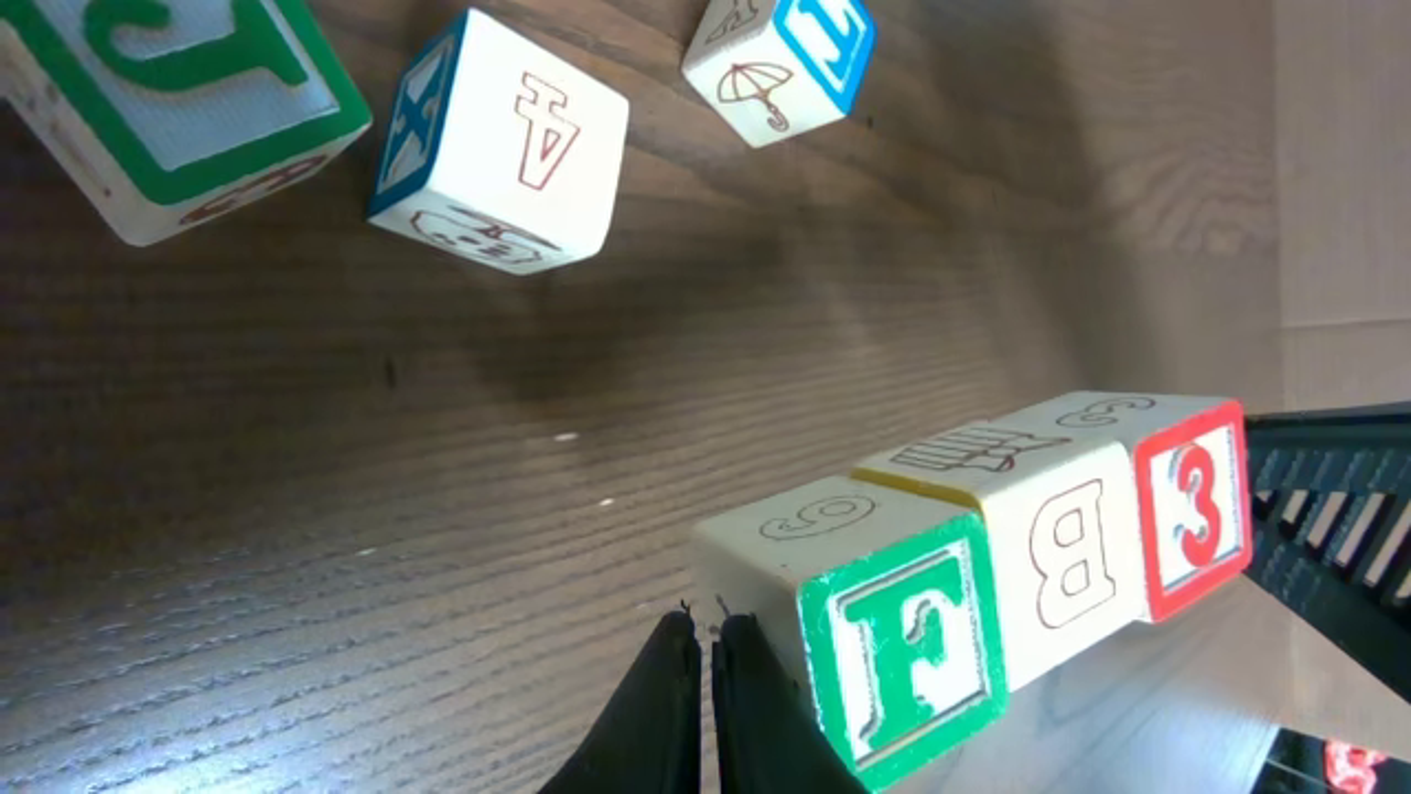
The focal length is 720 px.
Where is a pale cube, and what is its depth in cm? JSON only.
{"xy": [1046, 484], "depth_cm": 9.8}
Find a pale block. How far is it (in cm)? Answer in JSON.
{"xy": [781, 54], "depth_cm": 15.5}
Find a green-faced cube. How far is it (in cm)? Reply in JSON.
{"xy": [188, 100], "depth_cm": 8.2}
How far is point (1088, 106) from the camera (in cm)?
35.3
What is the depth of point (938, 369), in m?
0.25
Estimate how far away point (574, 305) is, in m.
0.15
